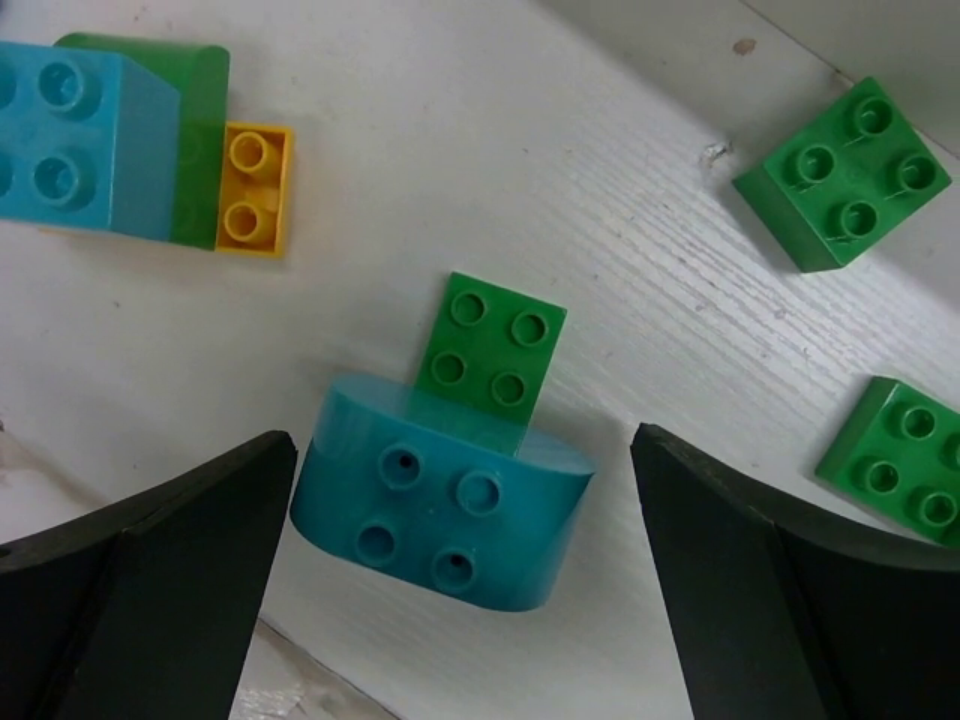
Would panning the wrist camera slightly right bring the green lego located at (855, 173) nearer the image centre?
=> yes
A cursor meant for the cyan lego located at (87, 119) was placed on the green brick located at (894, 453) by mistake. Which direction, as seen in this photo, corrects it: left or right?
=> left
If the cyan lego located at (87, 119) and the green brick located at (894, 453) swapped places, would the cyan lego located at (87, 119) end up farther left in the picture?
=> no
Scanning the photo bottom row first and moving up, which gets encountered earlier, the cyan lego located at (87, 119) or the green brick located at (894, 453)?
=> the green brick
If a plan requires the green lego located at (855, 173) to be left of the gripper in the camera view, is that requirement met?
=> no
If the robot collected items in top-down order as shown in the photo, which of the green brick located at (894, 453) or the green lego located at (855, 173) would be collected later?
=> the green brick
